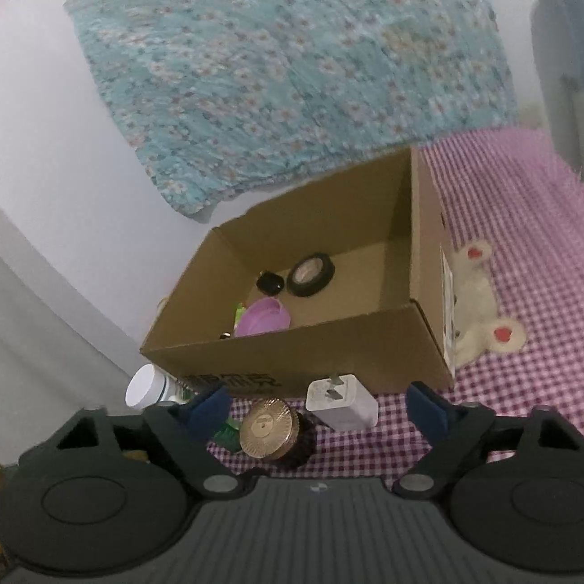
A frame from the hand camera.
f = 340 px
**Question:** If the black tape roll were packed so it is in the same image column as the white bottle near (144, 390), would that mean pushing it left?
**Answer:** yes

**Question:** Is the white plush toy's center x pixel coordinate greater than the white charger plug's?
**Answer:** yes

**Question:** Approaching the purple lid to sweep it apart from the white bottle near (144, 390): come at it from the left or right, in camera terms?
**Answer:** left

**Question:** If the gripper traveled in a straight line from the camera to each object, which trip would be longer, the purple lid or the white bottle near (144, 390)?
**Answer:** the purple lid

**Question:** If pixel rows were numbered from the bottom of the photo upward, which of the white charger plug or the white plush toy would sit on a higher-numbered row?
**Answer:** the white plush toy

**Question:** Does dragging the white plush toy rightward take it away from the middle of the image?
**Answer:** yes

